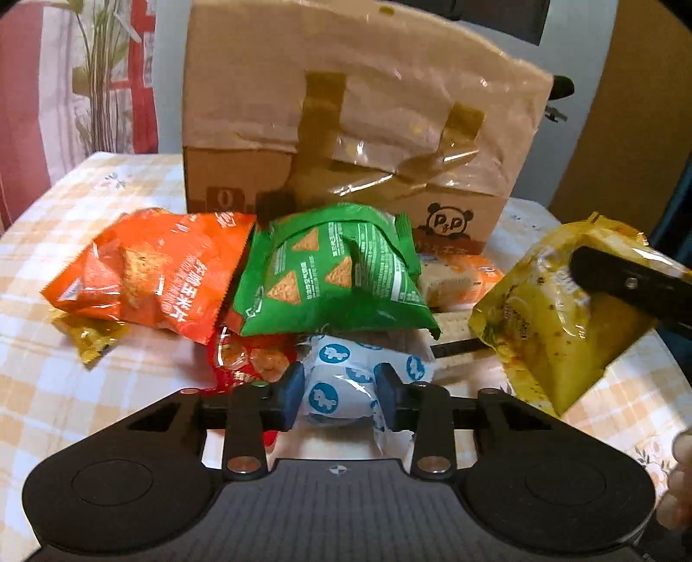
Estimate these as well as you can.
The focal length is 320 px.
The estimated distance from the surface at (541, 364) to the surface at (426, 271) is 12.3cm.
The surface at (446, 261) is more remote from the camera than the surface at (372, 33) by 9.2cm.
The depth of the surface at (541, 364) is 13.9cm.
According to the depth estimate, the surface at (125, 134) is 53.3cm from the camera.
